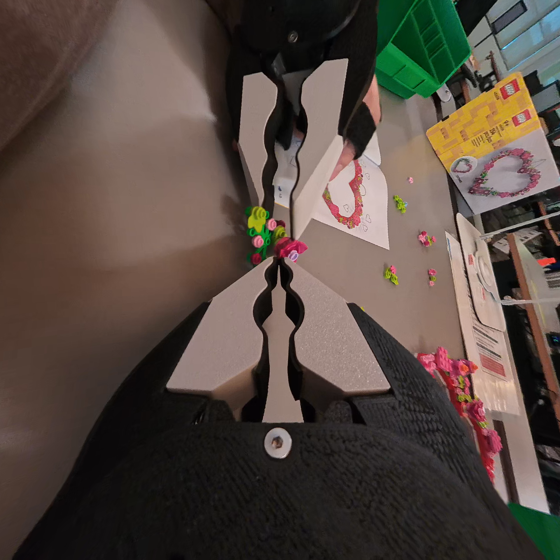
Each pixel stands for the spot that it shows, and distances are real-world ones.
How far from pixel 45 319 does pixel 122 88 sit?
0.139m

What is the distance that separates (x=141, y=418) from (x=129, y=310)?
0.075 metres

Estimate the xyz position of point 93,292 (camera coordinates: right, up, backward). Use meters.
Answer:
(-0.089, -0.006, -0.112)

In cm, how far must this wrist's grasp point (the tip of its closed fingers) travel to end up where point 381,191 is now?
22.4

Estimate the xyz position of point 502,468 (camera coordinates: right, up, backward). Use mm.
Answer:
(316, -269, -334)

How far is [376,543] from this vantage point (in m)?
0.038

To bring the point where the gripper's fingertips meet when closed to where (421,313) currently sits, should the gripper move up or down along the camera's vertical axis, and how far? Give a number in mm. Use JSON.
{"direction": "down", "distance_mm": 55}

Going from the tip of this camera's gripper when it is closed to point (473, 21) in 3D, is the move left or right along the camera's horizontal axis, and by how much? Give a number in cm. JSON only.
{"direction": "right", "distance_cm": 136.6}

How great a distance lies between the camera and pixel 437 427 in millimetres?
56

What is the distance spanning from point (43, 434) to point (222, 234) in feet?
0.411

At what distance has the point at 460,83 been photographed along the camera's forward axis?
1911 millimetres

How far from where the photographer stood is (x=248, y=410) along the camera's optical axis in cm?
14.2

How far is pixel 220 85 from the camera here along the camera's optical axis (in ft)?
0.616

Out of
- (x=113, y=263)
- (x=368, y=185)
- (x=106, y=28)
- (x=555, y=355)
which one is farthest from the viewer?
(x=555, y=355)

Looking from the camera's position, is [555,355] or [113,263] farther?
[555,355]

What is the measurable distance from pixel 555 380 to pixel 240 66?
173.6cm

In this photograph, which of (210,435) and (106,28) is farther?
(106,28)

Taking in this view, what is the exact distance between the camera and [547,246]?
3.870m

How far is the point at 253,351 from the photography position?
0.075m

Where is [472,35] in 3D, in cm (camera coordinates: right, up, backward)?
(344.3, 437.9, -421.1)

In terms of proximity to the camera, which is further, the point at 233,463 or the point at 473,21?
the point at 473,21

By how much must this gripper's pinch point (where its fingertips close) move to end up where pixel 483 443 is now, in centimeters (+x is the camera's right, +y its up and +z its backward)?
(25.4, -21.8, -14.0)

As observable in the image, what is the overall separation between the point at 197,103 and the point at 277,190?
8.3 centimetres

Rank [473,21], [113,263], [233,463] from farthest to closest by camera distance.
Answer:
1. [473,21]
2. [113,263]
3. [233,463]

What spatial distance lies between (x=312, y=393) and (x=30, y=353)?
11.4 centimetres

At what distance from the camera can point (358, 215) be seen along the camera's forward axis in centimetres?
26.4

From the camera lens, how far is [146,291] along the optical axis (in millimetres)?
125
